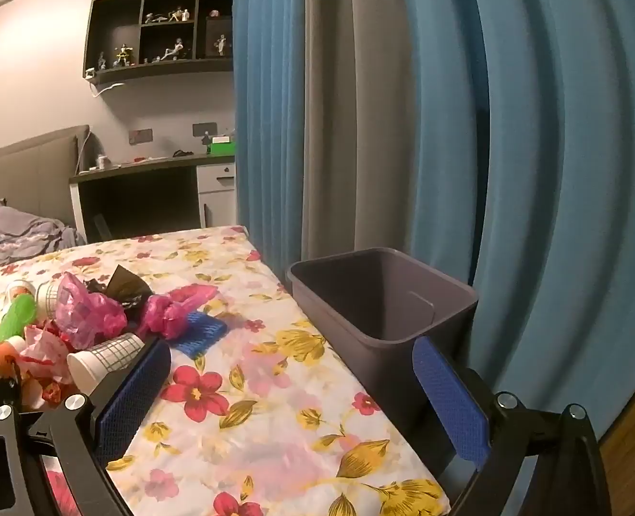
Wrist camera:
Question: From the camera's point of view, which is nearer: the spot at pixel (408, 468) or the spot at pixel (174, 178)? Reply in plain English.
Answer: The spot at pixel (408, 468) is the nearer one.

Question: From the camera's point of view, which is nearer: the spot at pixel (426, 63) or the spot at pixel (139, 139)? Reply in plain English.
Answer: The spot at pixel (426, 63) is the nearer one.

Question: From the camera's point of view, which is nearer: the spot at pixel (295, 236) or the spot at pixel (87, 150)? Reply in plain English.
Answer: The spot at pixel (295, 236) is the nearer one.

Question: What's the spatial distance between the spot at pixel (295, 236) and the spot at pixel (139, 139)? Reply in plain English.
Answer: I'd say 162.4 centimeters.

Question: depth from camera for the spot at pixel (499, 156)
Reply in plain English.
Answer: I'd say 31.3 centimeters.

